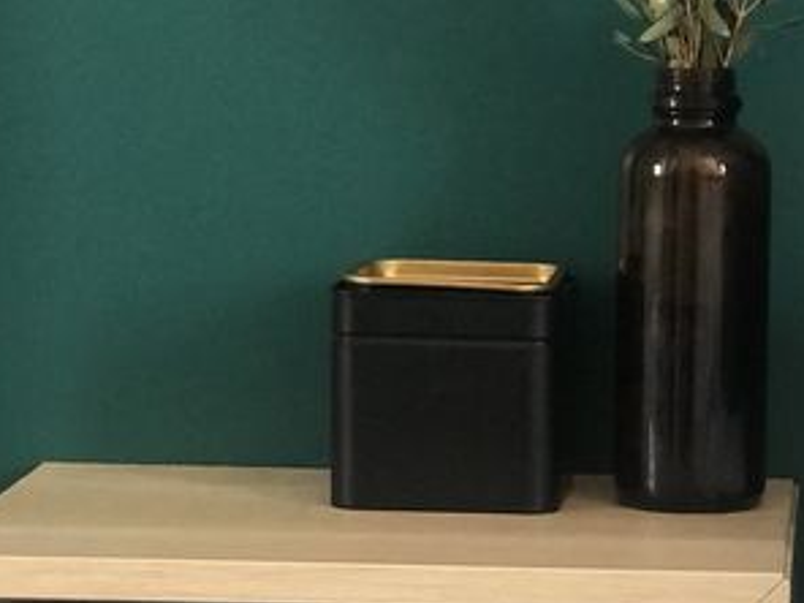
Q: Next: overall length of the gold lid. Give it in m. Tell me briefly.
A: Estimated 0.09m.
Q: I need the width of the black storage box. Give it in m. Tell me briefly.
A: Looks like 0.09m.
Q: From end to end, how long is the amber glass bottle? Give it in m. Tell me briefly.
A: Looks like 0.18m.
Q: The amber glass bottle width? Give it in m. Tell me briefly.
A: It measures about 0.06m.
Q: What's the spatial distance between the amber glass bottle at (691, 305) and the black storage box at (446, 387)? Give it in m. Tell me briefly.
A: The distance is about 0.11m.
Q: How far is the black storage box from where the picture was taken? Give it in m. Tell me briefly.
A: That's 1.72m.
